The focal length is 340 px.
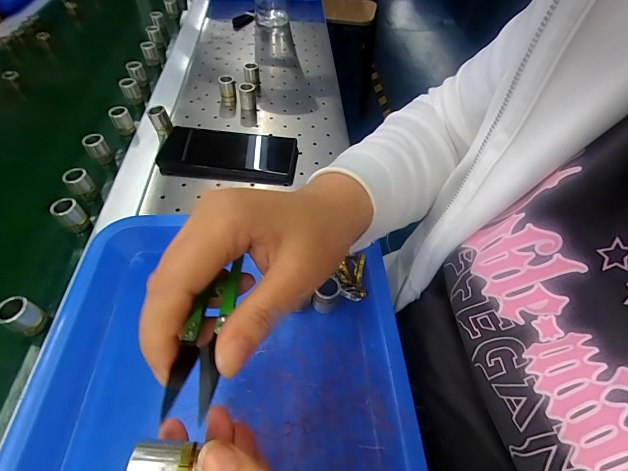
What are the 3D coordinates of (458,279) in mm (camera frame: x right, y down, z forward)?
(95, 29, 224)

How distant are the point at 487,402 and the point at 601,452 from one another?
0.197ft

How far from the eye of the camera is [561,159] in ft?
0.575

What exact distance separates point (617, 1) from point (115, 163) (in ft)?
1.565

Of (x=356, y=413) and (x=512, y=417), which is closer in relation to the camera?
(x=512, y=417)

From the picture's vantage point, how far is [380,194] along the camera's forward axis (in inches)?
9.18

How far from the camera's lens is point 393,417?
9.00 inches

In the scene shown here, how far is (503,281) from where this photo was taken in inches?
7.47

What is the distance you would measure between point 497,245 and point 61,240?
15.34 inches

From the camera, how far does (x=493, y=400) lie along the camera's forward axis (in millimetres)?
189

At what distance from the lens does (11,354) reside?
0.919ft

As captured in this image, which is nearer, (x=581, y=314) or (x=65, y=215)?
(x=581, y=314)

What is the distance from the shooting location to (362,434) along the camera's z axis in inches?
9.01

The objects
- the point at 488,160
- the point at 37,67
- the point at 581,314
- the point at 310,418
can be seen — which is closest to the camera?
the point at 581,314

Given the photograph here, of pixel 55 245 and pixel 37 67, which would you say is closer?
pixel 55 245

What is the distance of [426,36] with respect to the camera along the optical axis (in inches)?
92.67

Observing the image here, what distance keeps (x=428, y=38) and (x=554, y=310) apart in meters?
2.658

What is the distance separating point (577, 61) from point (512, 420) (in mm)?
185

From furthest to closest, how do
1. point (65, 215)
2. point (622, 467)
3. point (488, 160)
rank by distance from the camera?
point (65, 215) → point (488, 160) → point (622, 467)

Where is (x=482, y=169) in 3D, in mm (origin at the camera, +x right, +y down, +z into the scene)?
(110, -44, 223)

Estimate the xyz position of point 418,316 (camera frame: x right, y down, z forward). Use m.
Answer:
(0.090, 0.070, 0.293)

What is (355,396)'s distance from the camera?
24.5 centimetres

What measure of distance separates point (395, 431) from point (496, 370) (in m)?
0.080
